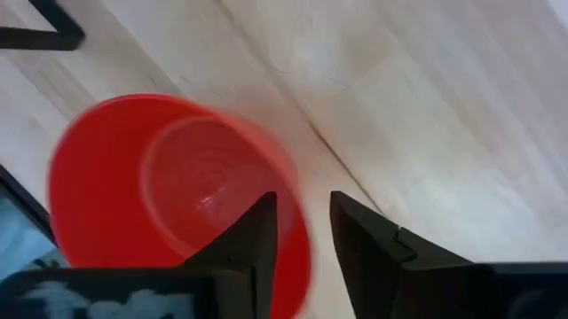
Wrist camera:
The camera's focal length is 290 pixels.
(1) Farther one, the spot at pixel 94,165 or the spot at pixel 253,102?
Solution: The spot at pixel 253,102
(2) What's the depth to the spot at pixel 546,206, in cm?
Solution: About 12.6 cm
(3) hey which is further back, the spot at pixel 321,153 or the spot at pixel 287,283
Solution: The spot at pixel 321,153
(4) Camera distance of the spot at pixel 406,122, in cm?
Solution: About 12.8 cm
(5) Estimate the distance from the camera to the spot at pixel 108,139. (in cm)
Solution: About 11.5 cm
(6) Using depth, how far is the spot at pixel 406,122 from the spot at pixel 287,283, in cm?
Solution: About 8.7 cm
